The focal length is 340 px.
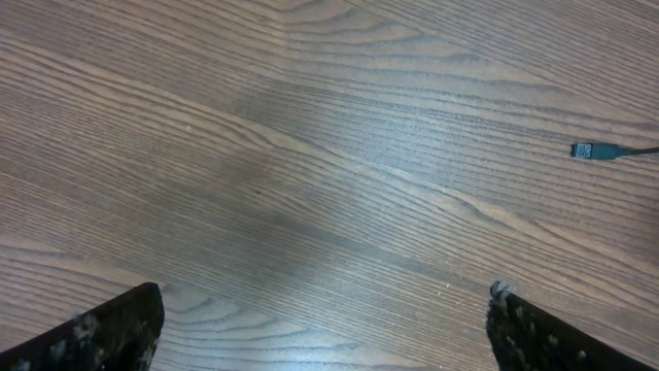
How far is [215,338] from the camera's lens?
12.05 inches

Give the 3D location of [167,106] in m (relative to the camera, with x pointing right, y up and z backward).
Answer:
(-0.141, 0.069, -0.288)

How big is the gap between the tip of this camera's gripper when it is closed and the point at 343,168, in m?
0.208

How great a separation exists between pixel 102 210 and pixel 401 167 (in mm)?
267

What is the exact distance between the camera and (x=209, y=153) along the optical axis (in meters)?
0.292

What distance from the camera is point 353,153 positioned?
297 millimetres

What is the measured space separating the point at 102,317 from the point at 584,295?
38.7 centimetres

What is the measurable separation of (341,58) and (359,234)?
0.511ft

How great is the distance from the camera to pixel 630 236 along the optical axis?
31.2 cm

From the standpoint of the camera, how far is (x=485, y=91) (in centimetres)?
29.7

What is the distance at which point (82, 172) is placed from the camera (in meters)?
0.290

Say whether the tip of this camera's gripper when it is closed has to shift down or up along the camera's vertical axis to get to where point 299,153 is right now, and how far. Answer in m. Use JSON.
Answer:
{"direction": "up", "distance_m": 0.063}

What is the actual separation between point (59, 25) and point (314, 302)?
1.064 ft

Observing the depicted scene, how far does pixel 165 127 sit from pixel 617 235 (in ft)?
1.395

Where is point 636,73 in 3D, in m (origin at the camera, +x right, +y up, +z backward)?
(0.278, 0.102, -0.300)

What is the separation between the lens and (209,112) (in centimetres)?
29.0

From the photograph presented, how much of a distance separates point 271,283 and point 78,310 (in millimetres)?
176

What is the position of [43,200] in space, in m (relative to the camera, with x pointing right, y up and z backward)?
(-0.252, -0.013, -0.291)

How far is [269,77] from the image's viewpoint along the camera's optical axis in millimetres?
289

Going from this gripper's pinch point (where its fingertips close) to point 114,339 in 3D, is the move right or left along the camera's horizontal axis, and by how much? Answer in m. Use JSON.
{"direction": "left", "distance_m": 0.047}

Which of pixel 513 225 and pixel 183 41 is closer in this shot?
pixel 183 41

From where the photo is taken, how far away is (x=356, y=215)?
30.1 cm

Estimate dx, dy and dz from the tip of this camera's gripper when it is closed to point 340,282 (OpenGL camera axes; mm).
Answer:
(10, -55, -210)
